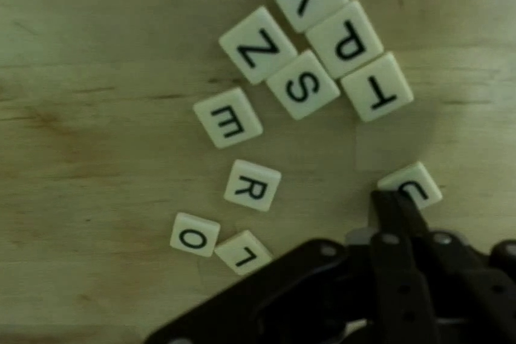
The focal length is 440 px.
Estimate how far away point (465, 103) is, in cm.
15.1
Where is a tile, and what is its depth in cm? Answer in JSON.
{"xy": [259, 49], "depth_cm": 14.1}
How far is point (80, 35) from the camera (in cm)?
14.7
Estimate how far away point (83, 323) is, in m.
0.234
